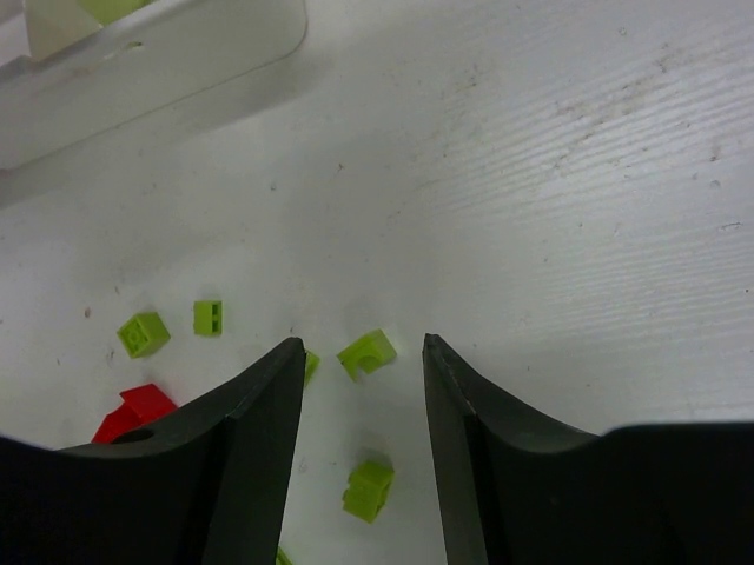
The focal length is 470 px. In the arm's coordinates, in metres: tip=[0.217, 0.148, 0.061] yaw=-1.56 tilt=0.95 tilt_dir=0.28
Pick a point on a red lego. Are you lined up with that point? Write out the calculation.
Red lego: at (145, 405)
Spot straight below the gripper: (403, 335)
Gap right in the image ≈ -0.120 m
Gap up in the image ≈ -0.034 m
Image right, in the arm's axes = (cos(yaw), sin(yaw)) = (cos(-1.56), sin(-1.56)) = (0.011, -1.000)
Image up, in the arm's axes = (-sin(yaw), cos(yaw)) = (1.000, 0.011)
Move = gap right × image right + gap up × image up = -0.120 × (0.011, -1.000) + (-0.034) × (1.000, 0.011) = (-0.035, 0.120) m
Target = tip + move = (0.217, 0.148) + (-0.035, 0.120) = (0.182, 0.268) m
Distance to move = √((-0.035)² + 0.120²) = 0.125 m
Lined up (within 0.02 m)? 0.125 ≥ 0.02, so no
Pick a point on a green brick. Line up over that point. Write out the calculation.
Green brick: at (370, 352)
Spot straight below the gripper: (403, 335)
Gap right in the image ≈ -0.009 m
Gap up in the image ≈ -0.006 m
Image right, in the arm's axes = (cos(yaw), sin(yaw)) = (cos(-1.56), sin(-1.56)) = (0.011, -1.000)
Image up, in the arm's axes = (-sin(yaw), cos(yaw)) = (1.000, 0.011)
Move = gap right × image right + gap up × image up = -0.009 × (0.011, -1.000) + (-0.006) × (1.000, 0.011) = (-0.006, 0.009) m
Target = tip + move = (0.217, 0.148) + (-0.006, 0.009) = (0.211, 0.157) m
Distance to move = √((-0.006)² + 0.009²) = 0.011 m
Lined up before moving (within 0.02 m)? 0.011 < 0.02, so yes
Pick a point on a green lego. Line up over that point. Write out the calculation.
Green lego: at (143, 334)
Spot straight below the gripper: (403, 335)
Gap right in the image ≈ -0.125 m
Gap up in the image ≈ -0.001 m
Image right, in the arm's axes = (cos(yaw), sin(yaw)) = (cos(-1.56), sin(-1.56)) = (0.011, -1.000)
Image up, in the arm's axes = (-sin(yaw), cos(yaw)) = (1.000, 0.011)
Move = gap right × image right + gap up × image up = -0.125 × (0.011, -1.000) + (-0.001) × (1.000, 0.011) = (-0.002, 0.125) m
Target = tip + move = (0.217, 0.148) + (-0.002, 0.125) = (0.215, 0.273) m
Distance to move = √((-0.002)² + 0.125²) = 0.125 m
Lined up before moving (within 0.02 m)? 0.125 ≥ 0.02, so no
